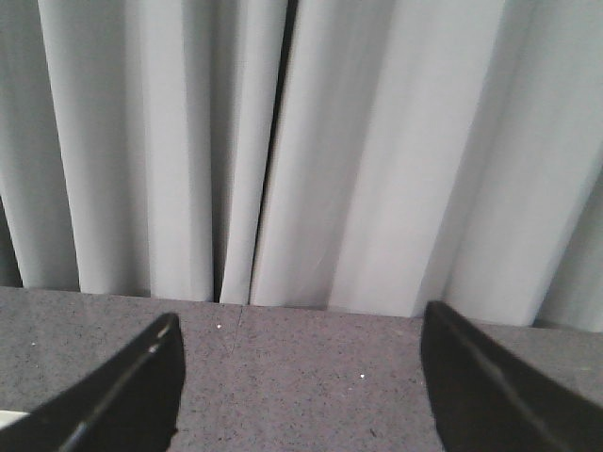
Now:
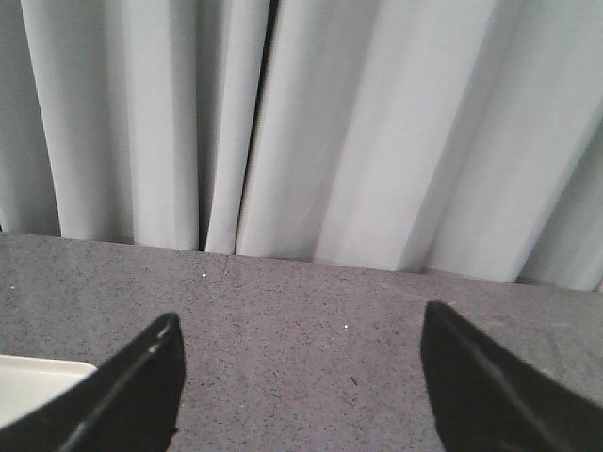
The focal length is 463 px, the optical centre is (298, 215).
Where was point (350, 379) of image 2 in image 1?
[368, 430]
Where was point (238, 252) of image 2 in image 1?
[253, 303]
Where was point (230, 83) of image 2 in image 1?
[242, 140]
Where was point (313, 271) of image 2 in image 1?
[327, 319]
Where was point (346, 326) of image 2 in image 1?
[362, 375]
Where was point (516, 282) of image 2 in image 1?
[533, 325]
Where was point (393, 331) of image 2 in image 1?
[410, 380]
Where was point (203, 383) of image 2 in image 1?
[220, 438]
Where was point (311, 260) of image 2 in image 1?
[325, 308]
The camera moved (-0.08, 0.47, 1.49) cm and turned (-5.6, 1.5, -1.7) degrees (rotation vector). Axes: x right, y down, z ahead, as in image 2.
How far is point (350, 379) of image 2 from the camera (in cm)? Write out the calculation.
Same point in image 1: (368, 430)
Lens distortion: small
Without the rotation = (368, 430) rotated by (5.6, -1.5, 1.7) degrees = (348, 378)
Parallax in x = 348 - 350 = -2 px, too small to triangulate
Depth ≈ 51.5 cm
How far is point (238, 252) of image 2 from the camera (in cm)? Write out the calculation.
Same point in image 1: (253, 303)
Lens distortion: small
Without the rotation = (253, 303) rotated by (5.6, -1.5, 1.7) degrees = (240, 255)
Parallax in y = 255 - 252 = 3 px, too small to triangulate
Depth ≈ 66.6 cm
